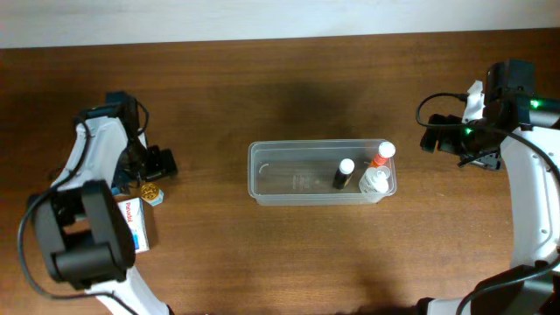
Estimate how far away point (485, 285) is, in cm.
47.5
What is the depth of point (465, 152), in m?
0.676
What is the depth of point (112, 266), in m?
0.496
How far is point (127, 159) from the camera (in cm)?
74.0
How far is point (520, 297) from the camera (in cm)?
41.0
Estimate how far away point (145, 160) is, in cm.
78.4
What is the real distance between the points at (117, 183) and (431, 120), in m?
0.610
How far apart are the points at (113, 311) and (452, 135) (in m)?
0.606
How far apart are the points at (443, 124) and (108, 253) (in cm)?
57.1
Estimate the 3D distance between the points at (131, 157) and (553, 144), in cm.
65.7
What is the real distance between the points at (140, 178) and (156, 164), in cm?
4.2
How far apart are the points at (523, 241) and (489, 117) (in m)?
0.180
